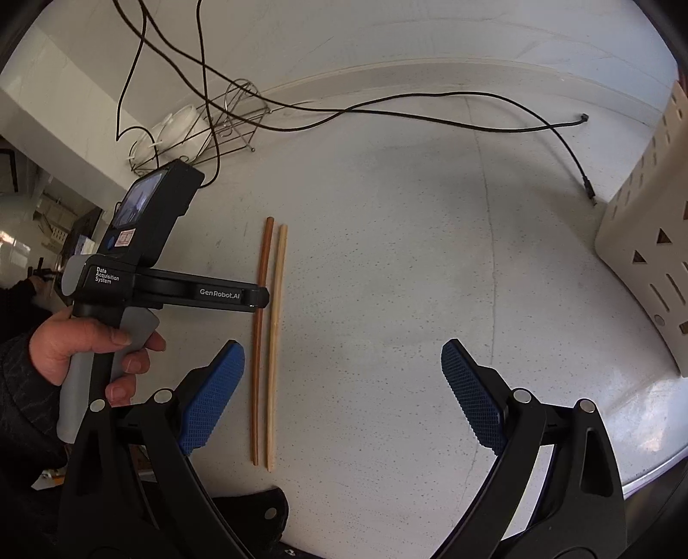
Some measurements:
Camera distance of the point at (350, 434)? Give it in centimetres. 18.3 cm
What distance separates the point at (286, 220) from the camera? Give it in centimetres. 27.6 cm
How far does the point at (542, 213) lie from the point of view of this shot? Give it in centimetres. 18.4 cm
